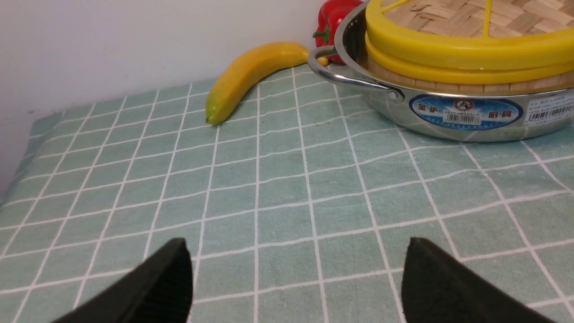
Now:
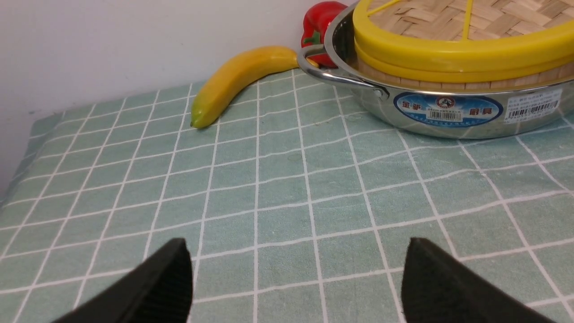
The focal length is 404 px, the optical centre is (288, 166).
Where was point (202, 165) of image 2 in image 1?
[203, 165]
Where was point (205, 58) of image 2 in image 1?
[205, 57]
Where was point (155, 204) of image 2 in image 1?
[155, 204]
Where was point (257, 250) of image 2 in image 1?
[258, 250]
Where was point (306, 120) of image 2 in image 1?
[307, 120]
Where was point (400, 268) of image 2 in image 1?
[401, 268]
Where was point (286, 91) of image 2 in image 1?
[289, 89]
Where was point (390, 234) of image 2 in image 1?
[391, 234]
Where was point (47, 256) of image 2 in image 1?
[46, 256]
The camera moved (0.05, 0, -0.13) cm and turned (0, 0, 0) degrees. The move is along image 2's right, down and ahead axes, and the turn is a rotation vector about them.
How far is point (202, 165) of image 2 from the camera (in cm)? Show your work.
Match in image 1: (203, 165)
Lens distortion: small
Without the rotation = (203, 165) rotated by (0, 0, 0) degrees = (203, 165)
Shift in x = 203 - 202 = 1 px, too small to triangulate
Depth ~ 40.4 cm
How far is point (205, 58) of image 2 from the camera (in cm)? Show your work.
Match in image 1: (205, 57)
Lens distortion: small
Without the rotation = (205, 57) rotated by (0, 0, 0) degrees = (205, 57)
Shift in y = 57 - 58 = -1 px, too small to triangulate
Depth ~ 54.6 cm
